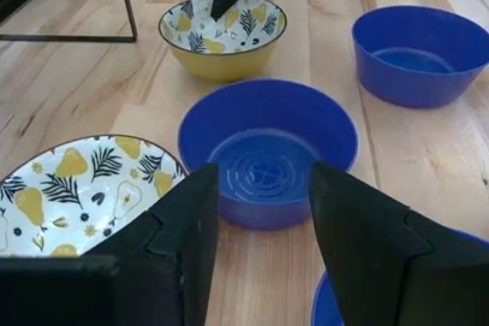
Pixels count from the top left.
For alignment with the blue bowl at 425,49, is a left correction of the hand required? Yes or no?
No
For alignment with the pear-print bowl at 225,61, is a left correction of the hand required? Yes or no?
Yes
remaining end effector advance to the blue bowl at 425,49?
29.8 cm
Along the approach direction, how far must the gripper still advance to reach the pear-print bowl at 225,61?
24.6 cm
